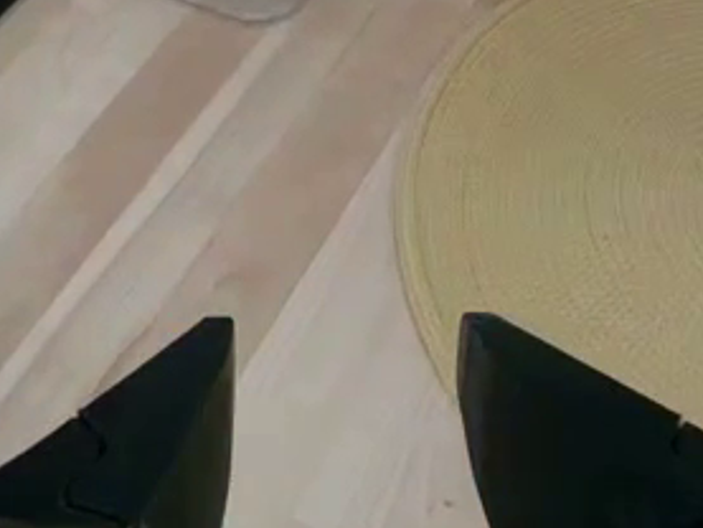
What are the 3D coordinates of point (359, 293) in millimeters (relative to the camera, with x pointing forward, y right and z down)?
(374, 2, 13)

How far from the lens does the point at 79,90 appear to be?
1.417ft

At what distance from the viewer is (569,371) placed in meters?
0.090

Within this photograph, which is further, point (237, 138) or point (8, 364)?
point (237, 138)

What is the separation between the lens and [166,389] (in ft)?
0.263

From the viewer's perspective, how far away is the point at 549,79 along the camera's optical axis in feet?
1.444

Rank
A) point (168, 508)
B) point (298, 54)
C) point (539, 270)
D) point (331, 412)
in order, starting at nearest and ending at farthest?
point (168, 508) < point (331, 412) < point (539, 270) < point (298, 54)

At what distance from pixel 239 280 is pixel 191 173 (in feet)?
0.220

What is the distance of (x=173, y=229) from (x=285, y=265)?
5.7 cm

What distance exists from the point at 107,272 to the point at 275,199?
0.088 meters

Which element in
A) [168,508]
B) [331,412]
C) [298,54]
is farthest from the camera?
[298,54]

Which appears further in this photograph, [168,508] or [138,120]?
[138,120]

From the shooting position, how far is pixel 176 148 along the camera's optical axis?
1.355 feet

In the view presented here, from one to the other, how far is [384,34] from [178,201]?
15.6 centimetres

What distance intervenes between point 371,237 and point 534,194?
81 mm

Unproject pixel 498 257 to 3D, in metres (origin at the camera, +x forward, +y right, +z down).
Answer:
(0.385, 0.065, -0.004)

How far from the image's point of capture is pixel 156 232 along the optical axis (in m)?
0.386

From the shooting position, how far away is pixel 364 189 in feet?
1.323

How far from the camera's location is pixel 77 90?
17.00 inches

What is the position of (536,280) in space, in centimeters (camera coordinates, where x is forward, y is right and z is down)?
(37.9, 8.0, 0.7)

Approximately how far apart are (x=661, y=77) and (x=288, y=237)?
0.703 feet

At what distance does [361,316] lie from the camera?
36.8 cm

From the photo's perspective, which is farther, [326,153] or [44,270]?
[326,153]
